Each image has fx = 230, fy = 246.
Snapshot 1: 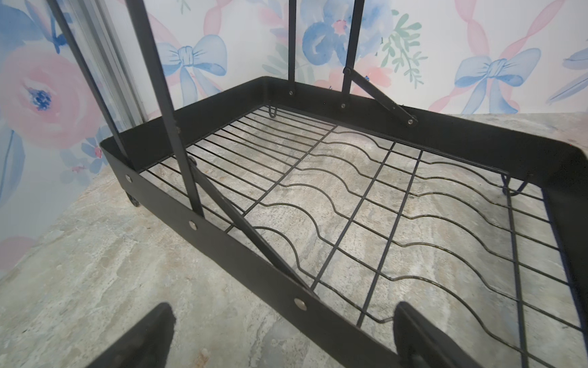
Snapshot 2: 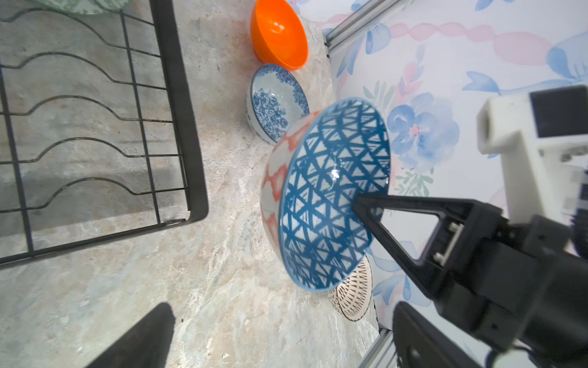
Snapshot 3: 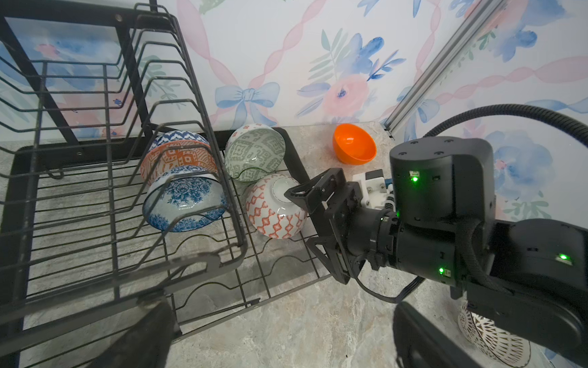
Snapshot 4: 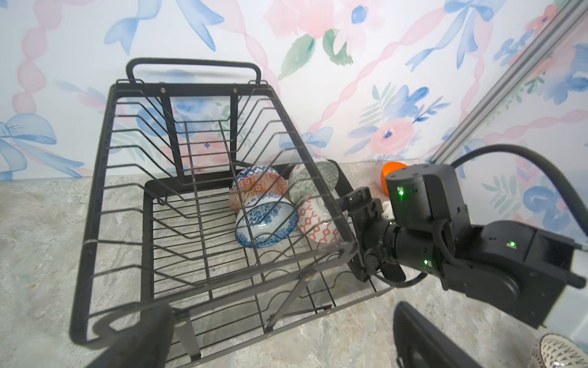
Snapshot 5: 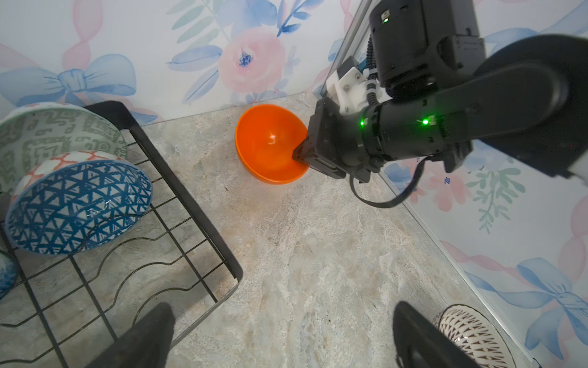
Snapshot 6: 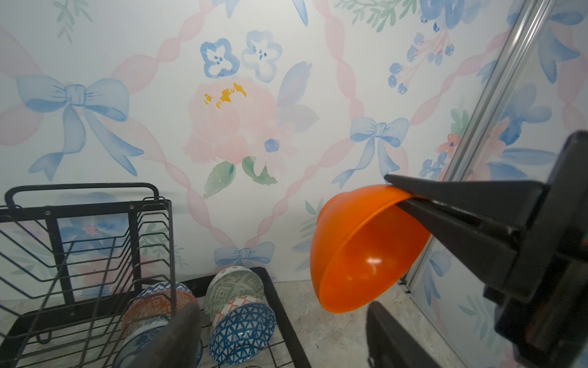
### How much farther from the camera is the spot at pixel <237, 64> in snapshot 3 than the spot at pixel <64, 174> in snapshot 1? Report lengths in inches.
5.0 inches

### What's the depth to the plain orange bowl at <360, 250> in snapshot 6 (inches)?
roughly 8.6 inches

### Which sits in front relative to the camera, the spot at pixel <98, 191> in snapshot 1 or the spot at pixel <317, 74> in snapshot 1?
the spot at pixel <98, 191> in snapshot 1

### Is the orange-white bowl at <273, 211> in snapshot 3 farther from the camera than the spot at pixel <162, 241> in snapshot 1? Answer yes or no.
yes

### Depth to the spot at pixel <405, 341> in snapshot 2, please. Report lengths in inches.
roughly 3.3 inches

